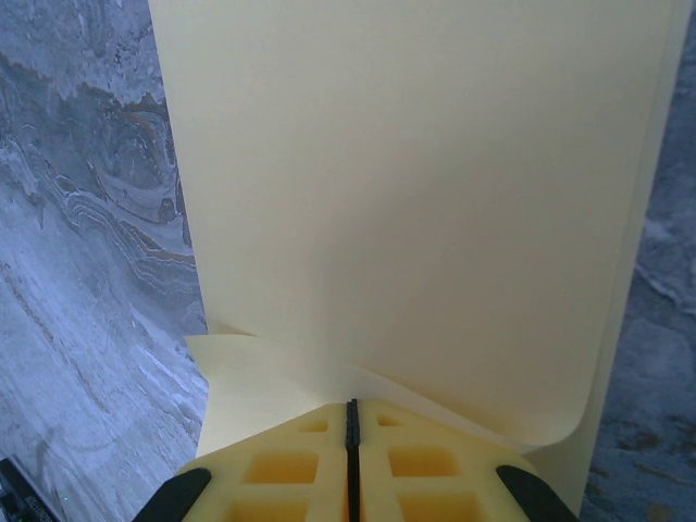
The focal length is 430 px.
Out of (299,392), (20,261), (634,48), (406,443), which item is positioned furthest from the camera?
(20,261)

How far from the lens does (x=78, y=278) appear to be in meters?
0.174

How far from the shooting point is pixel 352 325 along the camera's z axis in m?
0.089

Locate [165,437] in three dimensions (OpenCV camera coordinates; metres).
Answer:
(-0.072, 0.069, 0.165)

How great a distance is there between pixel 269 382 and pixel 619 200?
89mm

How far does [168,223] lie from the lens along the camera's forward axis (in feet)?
0.398

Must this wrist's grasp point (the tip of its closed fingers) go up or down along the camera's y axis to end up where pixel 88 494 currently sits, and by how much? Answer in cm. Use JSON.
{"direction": "down", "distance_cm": 11.1}

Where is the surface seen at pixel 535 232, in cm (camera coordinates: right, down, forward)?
(2.7, -0.4, 6.2)

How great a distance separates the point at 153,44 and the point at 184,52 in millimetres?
12

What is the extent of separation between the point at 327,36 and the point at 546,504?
0.258ft

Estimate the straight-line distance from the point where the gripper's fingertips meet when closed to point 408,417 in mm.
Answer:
17

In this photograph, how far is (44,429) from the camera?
28.8 cm

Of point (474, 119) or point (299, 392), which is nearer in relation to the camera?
point (474, 119)

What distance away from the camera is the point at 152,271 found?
0.440 ft

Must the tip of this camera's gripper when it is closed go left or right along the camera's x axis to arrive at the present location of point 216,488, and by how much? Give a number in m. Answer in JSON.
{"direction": "left", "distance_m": 0.020}

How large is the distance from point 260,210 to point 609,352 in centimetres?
7.2

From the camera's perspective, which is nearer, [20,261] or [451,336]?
[451,336]

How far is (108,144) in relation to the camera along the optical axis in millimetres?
130

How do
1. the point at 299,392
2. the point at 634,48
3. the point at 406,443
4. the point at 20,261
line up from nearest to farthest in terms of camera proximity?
the point at 634,48
the point at 406,443
the point at 299,392
the point at 20,261

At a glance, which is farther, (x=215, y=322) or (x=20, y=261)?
(x=20, y=261)

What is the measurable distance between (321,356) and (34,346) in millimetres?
231

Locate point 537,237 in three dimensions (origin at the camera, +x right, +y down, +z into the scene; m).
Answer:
(0.028, -0.004, 0.062)

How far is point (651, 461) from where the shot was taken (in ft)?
0.201

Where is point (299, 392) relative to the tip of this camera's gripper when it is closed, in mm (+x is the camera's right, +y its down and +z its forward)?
(-13, -3, 12)

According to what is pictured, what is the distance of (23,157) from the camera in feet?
0.571

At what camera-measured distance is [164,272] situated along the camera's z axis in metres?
0.130

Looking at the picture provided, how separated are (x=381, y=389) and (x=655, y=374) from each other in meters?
0.049
